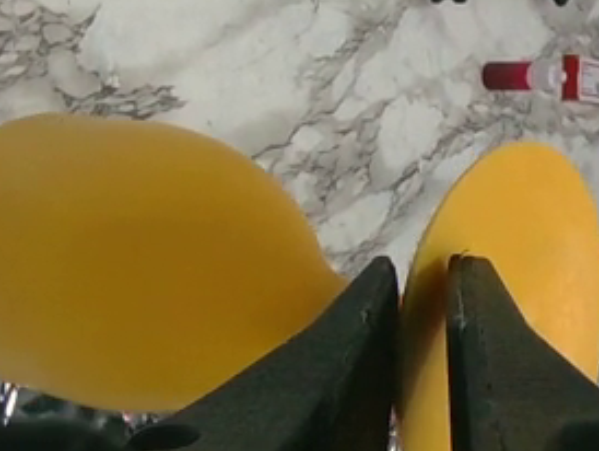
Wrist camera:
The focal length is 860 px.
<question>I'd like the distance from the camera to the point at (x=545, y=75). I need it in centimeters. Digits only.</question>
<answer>56</answer>
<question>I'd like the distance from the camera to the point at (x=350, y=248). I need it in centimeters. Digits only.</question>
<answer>50</answer>
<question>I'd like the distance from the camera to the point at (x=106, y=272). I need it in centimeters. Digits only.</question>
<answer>21</answer>
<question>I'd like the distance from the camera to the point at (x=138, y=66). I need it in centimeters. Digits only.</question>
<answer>39</answer>
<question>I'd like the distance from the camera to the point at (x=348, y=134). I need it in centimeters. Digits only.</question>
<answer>49</answer>
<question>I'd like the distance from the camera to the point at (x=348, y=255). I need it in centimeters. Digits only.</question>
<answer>50</answer>
